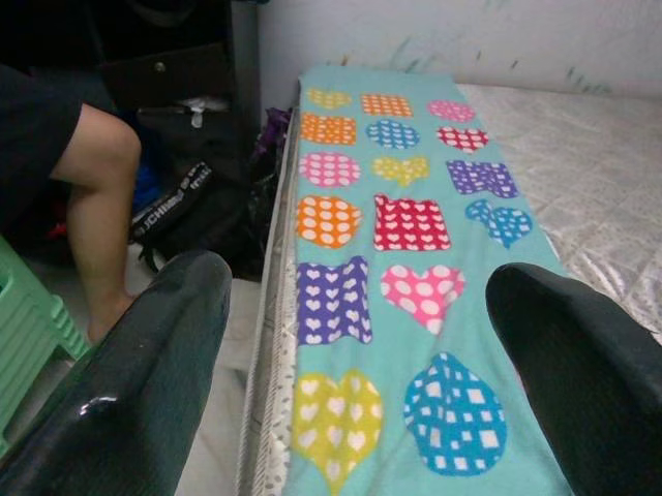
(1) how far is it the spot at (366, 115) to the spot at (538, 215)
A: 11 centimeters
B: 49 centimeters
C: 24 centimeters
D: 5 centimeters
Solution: B
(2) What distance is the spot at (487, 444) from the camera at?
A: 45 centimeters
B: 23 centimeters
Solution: A
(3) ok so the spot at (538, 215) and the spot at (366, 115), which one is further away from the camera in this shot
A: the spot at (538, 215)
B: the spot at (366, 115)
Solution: B
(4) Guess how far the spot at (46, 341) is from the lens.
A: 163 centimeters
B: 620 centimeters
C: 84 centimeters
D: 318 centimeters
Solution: C
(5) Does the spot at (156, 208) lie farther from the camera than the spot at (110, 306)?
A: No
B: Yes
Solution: B
